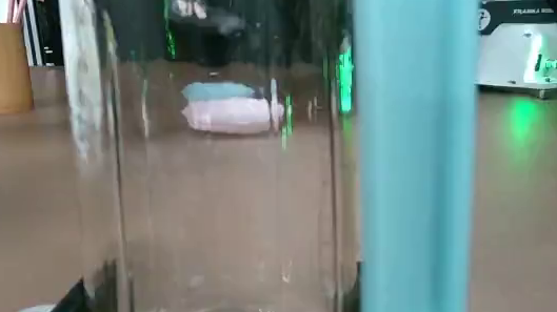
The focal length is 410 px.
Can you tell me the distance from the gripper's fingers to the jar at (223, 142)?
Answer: ~72 millimeters.
